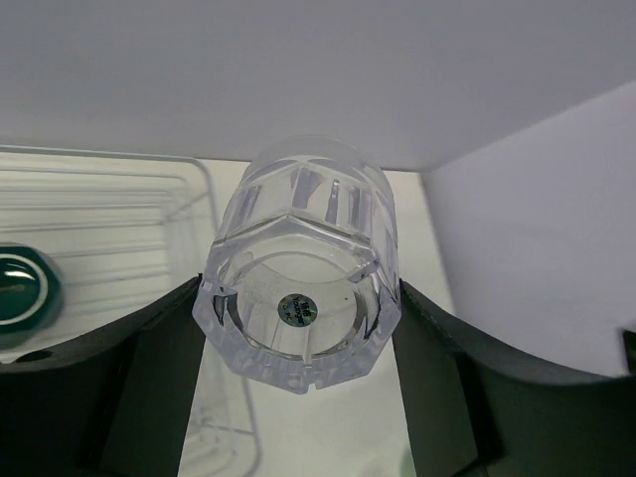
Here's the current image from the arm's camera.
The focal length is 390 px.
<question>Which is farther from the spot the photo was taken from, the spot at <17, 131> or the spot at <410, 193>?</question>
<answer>spot at <410, 193></answer>
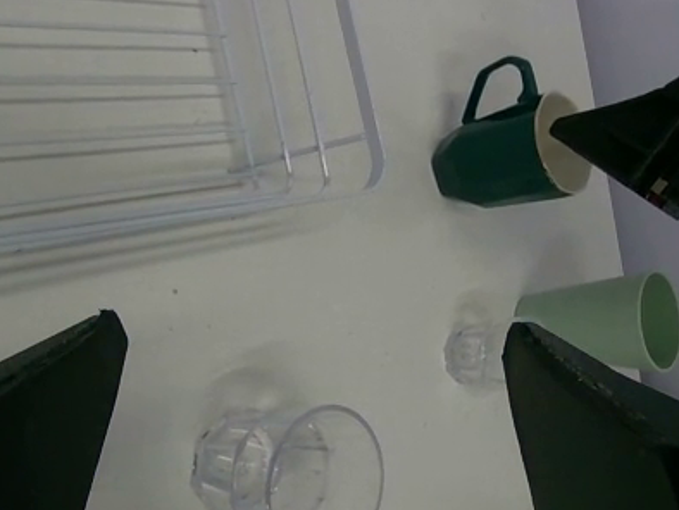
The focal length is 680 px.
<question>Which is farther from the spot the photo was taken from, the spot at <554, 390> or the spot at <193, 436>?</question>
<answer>spot at <193, 436></answer>
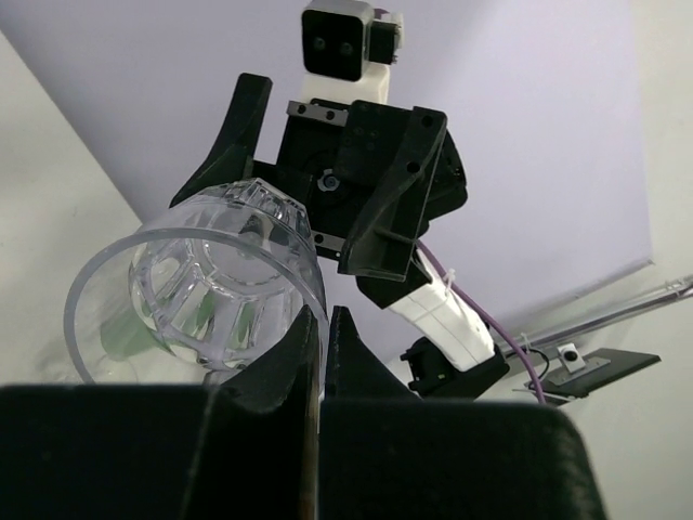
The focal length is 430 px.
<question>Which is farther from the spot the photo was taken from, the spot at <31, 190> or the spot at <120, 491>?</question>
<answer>spot at <31, 190></answer>
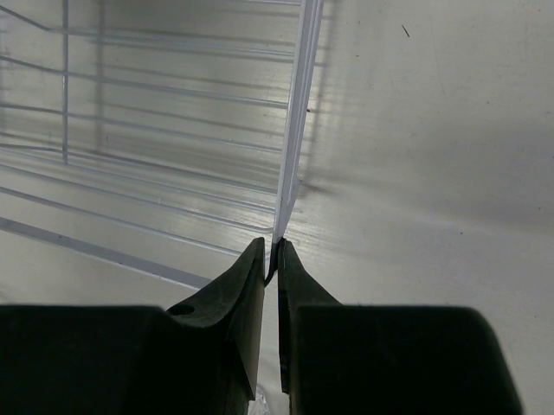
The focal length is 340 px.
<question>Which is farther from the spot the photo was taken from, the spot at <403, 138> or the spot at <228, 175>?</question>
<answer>spot at <228, 175></answer>
